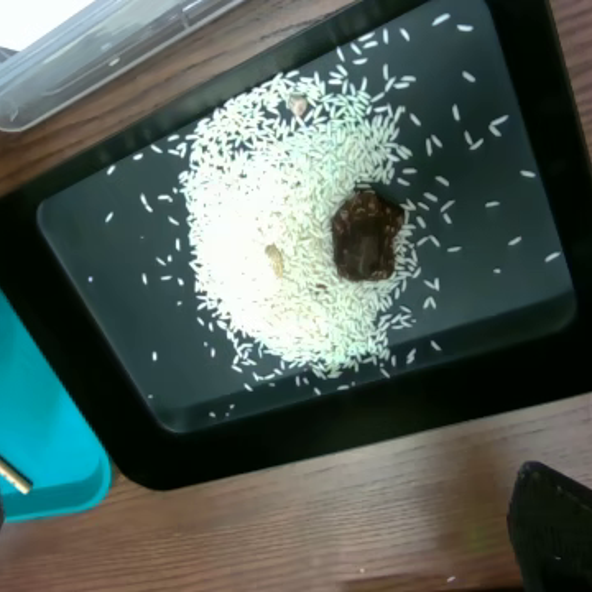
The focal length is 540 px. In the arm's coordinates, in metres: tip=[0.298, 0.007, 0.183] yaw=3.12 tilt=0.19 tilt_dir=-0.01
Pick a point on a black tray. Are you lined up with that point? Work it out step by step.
Black tray: pixel (528, 328)
Where the gripper would land: (327, 210)
Offset right in the picture ≈ 0.104 m
Offset up in the picture ≈ -0.056 m
Picture right, in the arm's axes = (cos(yaw), sin(yaw)) = (cos(3.12), sin(3.12)) = (-1.000, 0.022)
Picture up, in the arm's axes = (-sin(yaw), cos(yaw)) = (-0.022, -1.000)
Move = offset right × picture right + offset up × picture up = 0.104 × (-1.000, 0.022) + (-0.056) × (-0.022, -1.000) = (-0.103, 0.058) m
New position = tip + move = (0.298, 0.007) + (-0.103, 0.058) = (0.195, 0.065) m
Distance to move = √((-0.103)² + 0.058²) = 0.118 m
Lined up (within 0.02 m)? 0.118 ≥ 0.02, so no
